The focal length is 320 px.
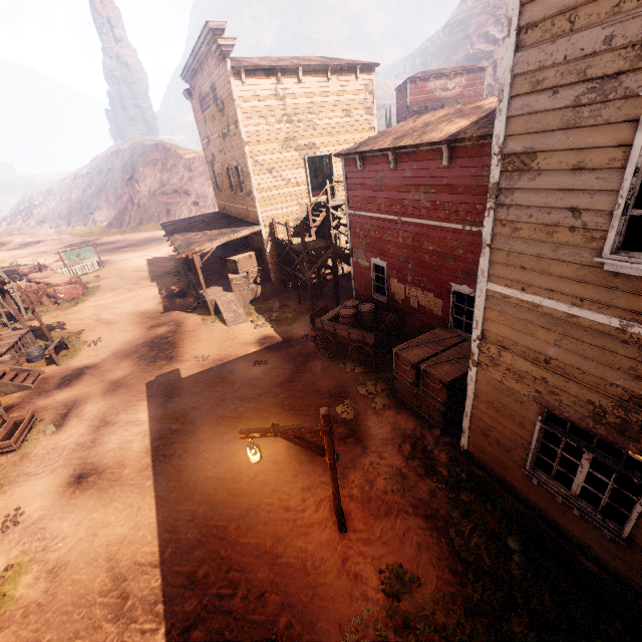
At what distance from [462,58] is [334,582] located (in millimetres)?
89269

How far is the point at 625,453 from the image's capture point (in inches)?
167

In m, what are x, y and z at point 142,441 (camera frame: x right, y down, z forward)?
(-5.57, 3.78, 10.04)

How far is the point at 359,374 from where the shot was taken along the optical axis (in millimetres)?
11648

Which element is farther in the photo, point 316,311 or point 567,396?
point 316,311

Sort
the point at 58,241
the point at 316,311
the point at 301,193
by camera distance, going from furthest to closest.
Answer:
the point at 58,241 → the point at 301,193 → the point at 316,311

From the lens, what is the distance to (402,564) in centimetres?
626

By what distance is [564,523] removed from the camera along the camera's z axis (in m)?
5.38

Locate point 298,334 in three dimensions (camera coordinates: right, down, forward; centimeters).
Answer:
(-104, 63, 1484)

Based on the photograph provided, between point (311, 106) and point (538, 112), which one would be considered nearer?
point (538, 112)

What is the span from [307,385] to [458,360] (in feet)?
17.1

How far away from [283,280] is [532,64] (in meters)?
15.9

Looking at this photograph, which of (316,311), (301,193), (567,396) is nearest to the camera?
(567,396)

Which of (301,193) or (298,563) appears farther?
(301,193)

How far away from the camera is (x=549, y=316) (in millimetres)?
4500

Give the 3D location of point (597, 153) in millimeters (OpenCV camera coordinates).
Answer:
(2996, -1811, 3480)

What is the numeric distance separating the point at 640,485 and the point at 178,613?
7.89m

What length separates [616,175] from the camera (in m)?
3.40

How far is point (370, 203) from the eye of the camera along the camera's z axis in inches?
463

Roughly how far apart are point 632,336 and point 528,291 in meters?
1.26

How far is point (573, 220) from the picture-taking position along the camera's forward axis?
3867 mm

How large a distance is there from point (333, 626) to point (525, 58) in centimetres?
883

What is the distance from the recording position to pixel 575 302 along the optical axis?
4.14 metres
